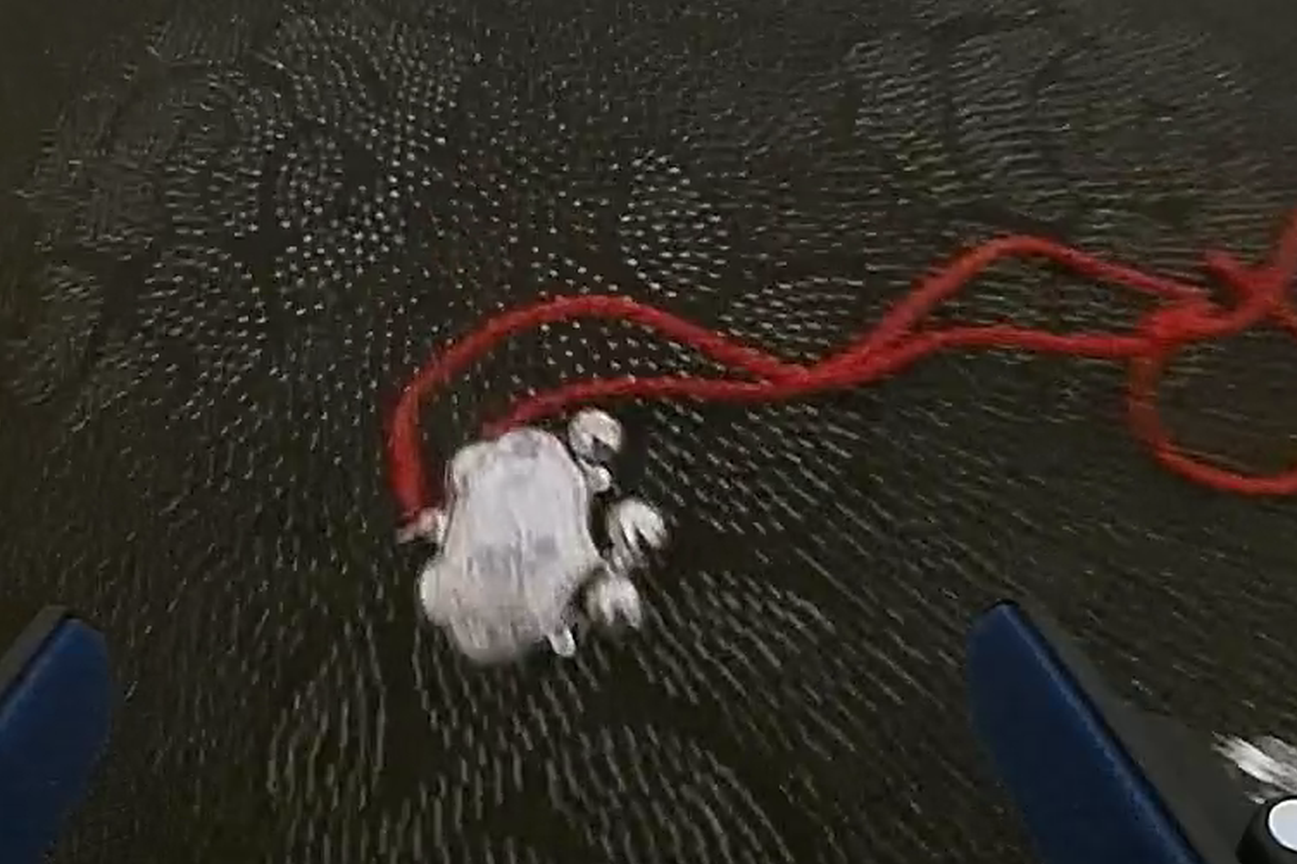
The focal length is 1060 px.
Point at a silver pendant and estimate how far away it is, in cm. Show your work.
Position in the image: (520, 573)
Edge pixels: (420, 571), (662, 513)
Size in the image = sqrt((662 - 420)^2 + (571 - 513)^2) = 249 px
Real size: about 3.2 cm
Distance = focal length * real size / size in the image = 1060 * 3.2 / 249 = 13.6 cm
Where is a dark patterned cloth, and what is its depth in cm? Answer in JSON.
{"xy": [183, 121], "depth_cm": 18.2}
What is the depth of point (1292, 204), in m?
0.149
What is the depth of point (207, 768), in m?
0.120
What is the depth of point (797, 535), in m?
0.131
